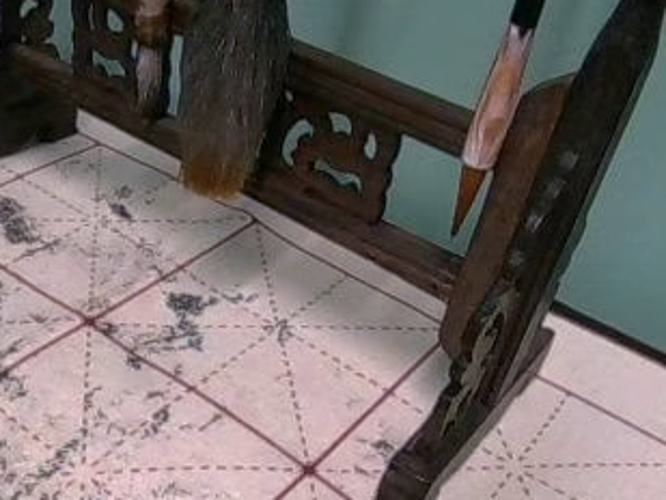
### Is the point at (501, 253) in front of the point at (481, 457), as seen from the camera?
Yes

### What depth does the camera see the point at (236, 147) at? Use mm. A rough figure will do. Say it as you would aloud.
Two hundred sixty-six millimetres

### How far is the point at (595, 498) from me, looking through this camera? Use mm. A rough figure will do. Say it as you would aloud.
Two hundred seventy-eight millimetres

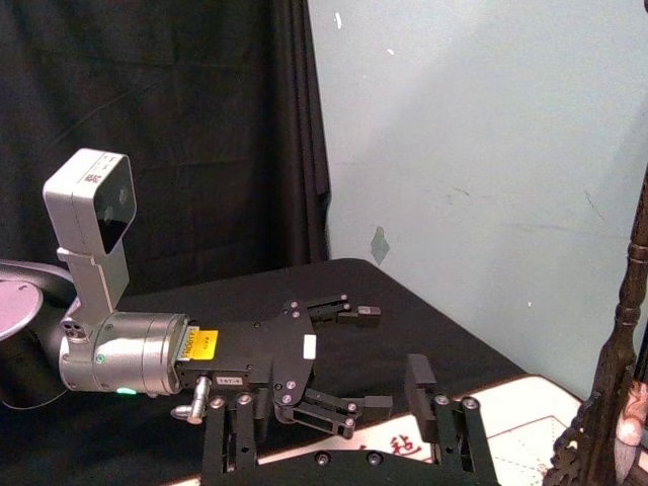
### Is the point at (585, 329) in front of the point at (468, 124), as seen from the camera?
Yes

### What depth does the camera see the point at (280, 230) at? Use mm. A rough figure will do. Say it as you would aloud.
Nine hundred fifty-five millimetres

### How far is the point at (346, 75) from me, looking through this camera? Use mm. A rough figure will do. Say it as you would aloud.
Seven hundred thirty-six millimetres

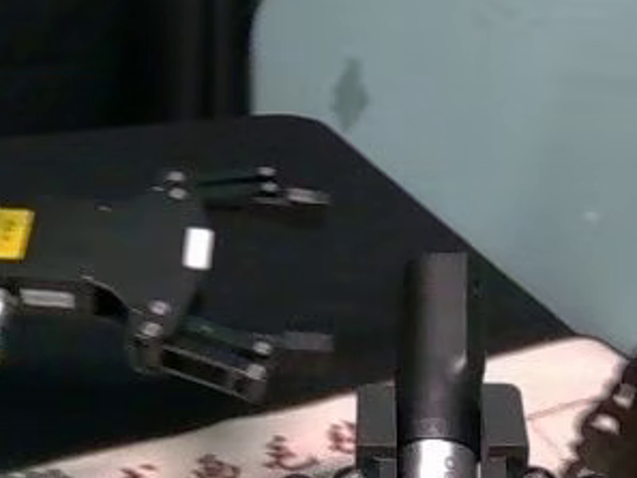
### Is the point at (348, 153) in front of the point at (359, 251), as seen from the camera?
No

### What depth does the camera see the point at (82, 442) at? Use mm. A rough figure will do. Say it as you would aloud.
Four hundred forty-eight millimetres

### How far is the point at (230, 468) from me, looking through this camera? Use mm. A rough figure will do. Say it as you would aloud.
Four hundred thirty-seven millimetres

